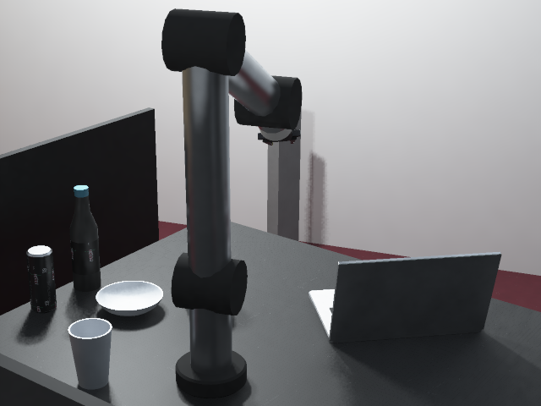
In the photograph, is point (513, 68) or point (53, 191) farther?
point (513, 68)

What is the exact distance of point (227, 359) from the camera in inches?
70.27

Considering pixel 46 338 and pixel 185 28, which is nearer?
pixel 185 28

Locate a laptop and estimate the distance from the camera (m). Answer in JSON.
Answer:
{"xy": [407, 297], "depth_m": 1.912}

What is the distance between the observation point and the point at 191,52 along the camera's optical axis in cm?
154.8

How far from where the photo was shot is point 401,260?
72.98 inches

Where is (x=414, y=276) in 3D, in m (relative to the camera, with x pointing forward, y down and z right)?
(1.882, 0.139, 0.274)

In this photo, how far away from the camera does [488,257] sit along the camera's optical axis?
6.178 feet

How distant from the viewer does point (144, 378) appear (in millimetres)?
1828

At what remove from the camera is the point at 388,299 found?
1.908 meters

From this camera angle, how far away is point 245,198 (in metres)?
4.513

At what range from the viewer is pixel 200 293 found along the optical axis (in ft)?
5.603

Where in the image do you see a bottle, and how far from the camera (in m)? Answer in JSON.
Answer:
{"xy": [84, 244], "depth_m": 2.118}

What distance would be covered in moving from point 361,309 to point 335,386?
177mm

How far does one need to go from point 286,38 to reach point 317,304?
2.289 m

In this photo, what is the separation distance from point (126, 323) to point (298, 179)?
2227 mm

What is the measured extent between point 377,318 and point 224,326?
34.1cm

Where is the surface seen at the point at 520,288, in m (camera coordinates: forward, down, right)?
(4.067, 0.349, 1.025)

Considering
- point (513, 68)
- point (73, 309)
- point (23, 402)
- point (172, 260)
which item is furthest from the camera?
point (513, 68)
